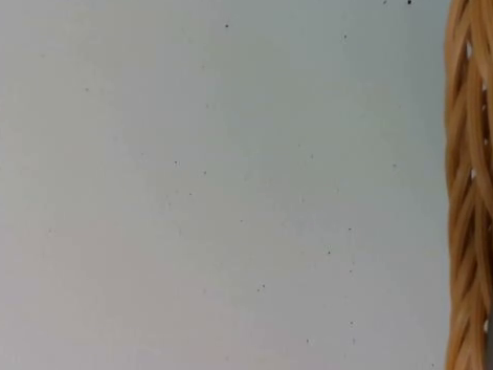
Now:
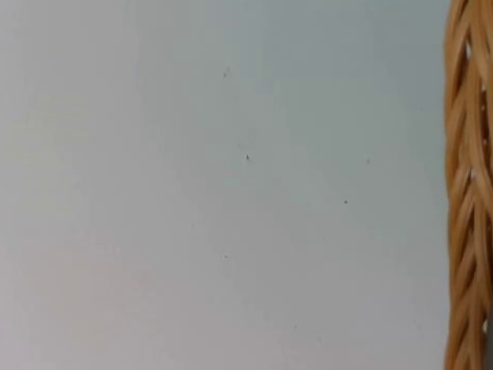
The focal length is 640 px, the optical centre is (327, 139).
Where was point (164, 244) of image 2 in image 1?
[13, 85]
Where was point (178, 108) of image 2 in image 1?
out of view
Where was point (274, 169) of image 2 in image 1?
out of view
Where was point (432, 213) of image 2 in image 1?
[325, 41]
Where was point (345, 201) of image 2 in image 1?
[227, 31]
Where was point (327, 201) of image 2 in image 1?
[205, 32]
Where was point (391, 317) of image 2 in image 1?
[284, 152]
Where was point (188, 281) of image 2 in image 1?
[48, 125]
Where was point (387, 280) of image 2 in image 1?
[278, 115]
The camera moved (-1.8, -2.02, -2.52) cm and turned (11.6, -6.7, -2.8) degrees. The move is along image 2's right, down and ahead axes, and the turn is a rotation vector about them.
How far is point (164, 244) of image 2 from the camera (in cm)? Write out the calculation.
In image 1: (13, 85)
Lens distortion: small
Corrected for the turn = (13, 85) rotated by (-11.6, 6.7, 2.8) degrees = (101, 202)
Parallax in x = 101 - 164 = -63 px
Pixels from centre = 101 - 327 = -226 px
Depth = (focal length × move right - pixels from centre × move ahead) / parallax = (640 × (-1.8) - (-226) × (-2.52)) / (-63) = (-1152 - 569.52) / (-63) = -1721.52 / (-63) = 27.3 cm
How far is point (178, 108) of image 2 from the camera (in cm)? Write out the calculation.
In image 1: out of view, so can't triangulate
Depth ≈ 29.3 cm
